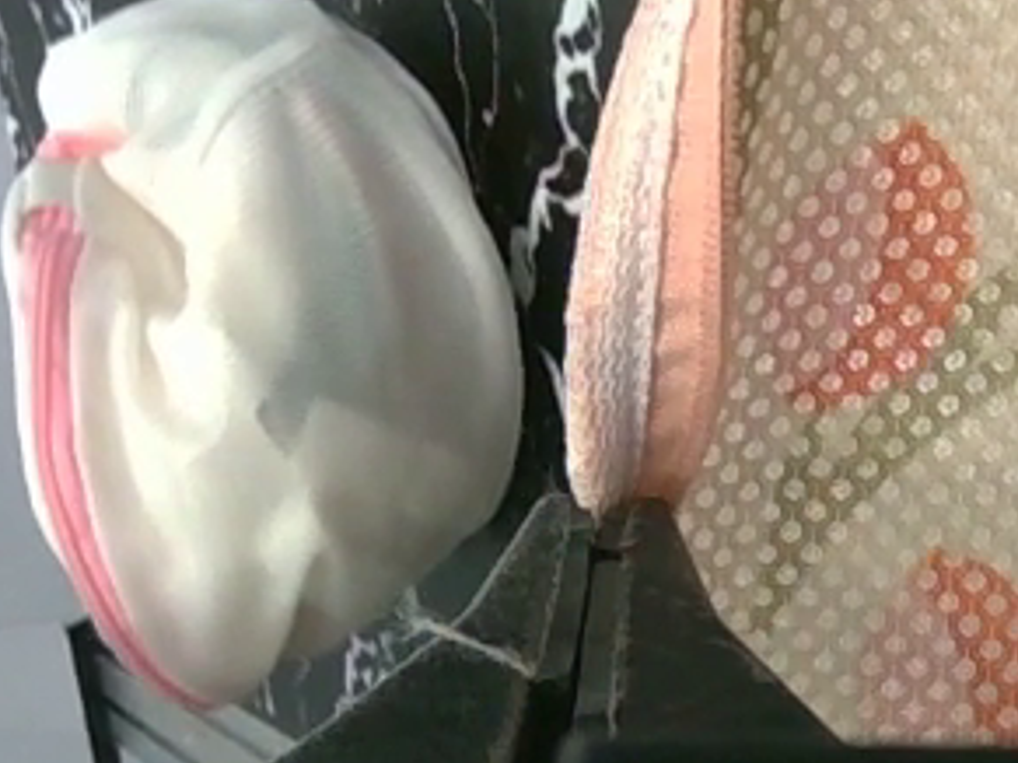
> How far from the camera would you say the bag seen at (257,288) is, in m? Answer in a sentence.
I'd estimate 0.327 meters.
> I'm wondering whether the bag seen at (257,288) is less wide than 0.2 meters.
Yes.
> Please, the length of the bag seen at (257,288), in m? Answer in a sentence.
I'd say 0.162 meters.
